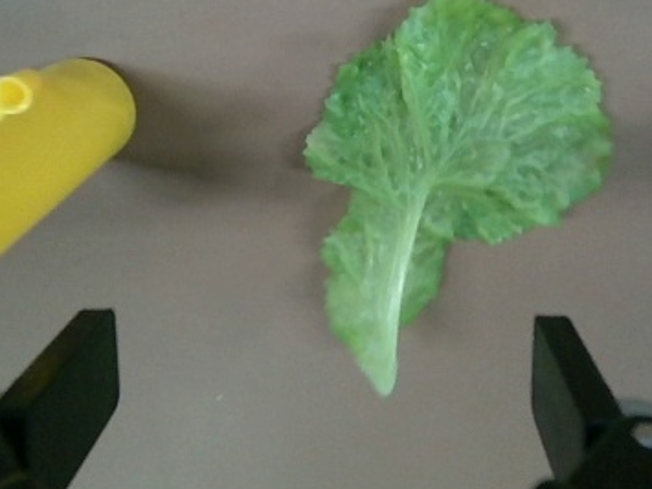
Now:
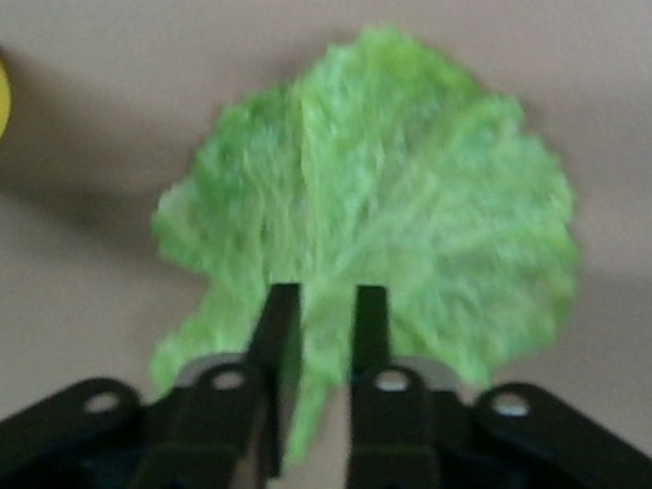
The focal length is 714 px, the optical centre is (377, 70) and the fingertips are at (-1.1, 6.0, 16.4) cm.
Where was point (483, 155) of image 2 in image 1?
[532, 66]
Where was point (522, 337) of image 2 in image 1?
[578, 187]
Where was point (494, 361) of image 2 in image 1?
[561, 206]
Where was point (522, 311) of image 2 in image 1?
[576, 170]
